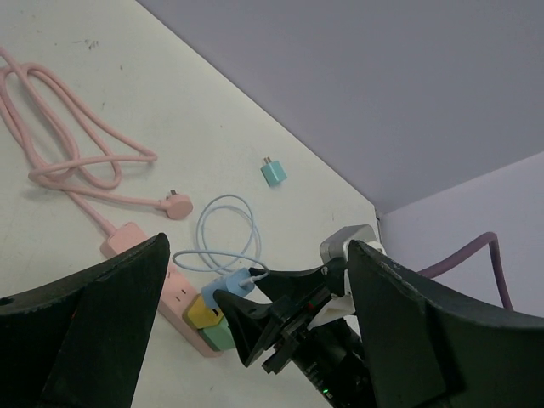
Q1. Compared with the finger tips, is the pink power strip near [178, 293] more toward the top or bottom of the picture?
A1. Bottom

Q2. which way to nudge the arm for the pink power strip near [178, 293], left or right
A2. Left

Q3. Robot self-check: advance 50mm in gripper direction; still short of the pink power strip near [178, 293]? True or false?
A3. True

